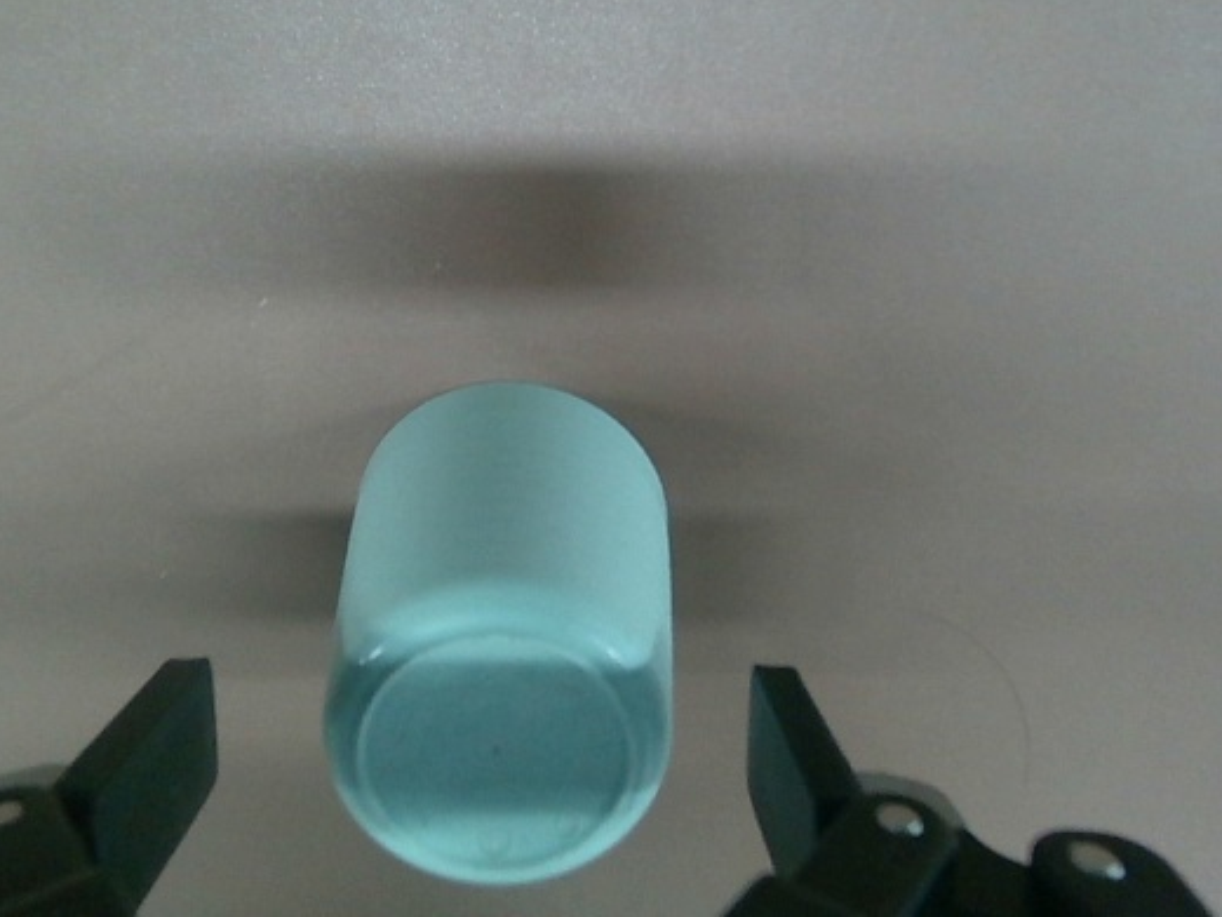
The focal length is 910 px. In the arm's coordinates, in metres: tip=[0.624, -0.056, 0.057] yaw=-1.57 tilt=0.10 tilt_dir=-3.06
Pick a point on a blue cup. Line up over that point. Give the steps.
Blue cup: pixel (501, 675)
Going straight down, the gripper lands at: (491, 687)
Gap right in the image ≈ 0.003 m
Gap up in the image ≈ 0.016 m
Image right, in the arm's axes = (cos(yaw), sin(yaw)) = (cos(-1.57), sin(-1.57)) = (0.001, -1.000)
Image up, in the arm's axes = (-sin(yaw), cos(yaw)) = (1.000, 0.001)
Move = gap right · image right + gap up · image up = 0.003 · (0.001, -1.000) + 0.016 · (1.000, 0.001) = (0.016, -0.003) m
Target = tip + move = (0.624, -0.056) + (0.016, -0.003) = (0.640, -0.059) m
Distance to move = √(0.016² + (-0.003)²) = 0.016 m
Lined up to begin with (within 0.02 m)? 0.016 < 0.02, so yes
